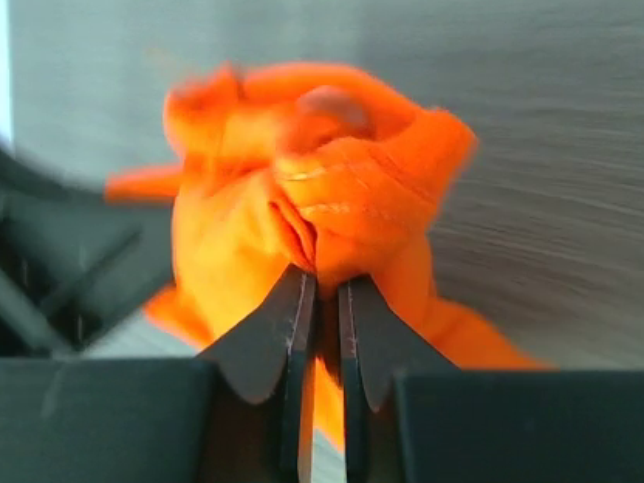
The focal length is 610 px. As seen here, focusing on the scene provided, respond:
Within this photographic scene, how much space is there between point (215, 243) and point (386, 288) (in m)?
0.047

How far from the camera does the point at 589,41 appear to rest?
239 millimetres

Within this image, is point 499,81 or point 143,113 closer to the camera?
point 499,81

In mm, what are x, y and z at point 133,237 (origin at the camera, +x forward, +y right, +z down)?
(232, -71, -2)

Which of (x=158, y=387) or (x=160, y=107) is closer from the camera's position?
(x=158, y=387)

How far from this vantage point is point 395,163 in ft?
0.392

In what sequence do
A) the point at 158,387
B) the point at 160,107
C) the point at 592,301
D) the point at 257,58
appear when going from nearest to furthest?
the point at 158,387 < the point at 592,301 < the point at 257,58 < the point at 160,107

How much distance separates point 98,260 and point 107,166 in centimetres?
32.7

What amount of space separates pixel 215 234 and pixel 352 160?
0.158ft

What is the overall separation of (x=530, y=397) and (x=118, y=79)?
20.40 inches

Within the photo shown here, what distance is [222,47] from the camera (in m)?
0.399

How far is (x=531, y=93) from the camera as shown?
26.0 cm

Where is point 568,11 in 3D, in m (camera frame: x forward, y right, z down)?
(0.242, 0.103, -0.096)

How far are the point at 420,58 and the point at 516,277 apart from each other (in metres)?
0.117

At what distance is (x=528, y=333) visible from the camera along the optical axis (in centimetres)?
28.4

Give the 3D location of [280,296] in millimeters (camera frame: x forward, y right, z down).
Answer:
(112, -7, 10)

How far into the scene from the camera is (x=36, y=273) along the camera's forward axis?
0.236 metres

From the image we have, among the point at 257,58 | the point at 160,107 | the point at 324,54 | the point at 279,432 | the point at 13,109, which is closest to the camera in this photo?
the point at 279,432

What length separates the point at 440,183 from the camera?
124 mm

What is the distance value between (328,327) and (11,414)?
9.1cm

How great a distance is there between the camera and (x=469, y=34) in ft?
0.902

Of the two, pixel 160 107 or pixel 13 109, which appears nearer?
pixel 160 107

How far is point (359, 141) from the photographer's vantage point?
0.400ft
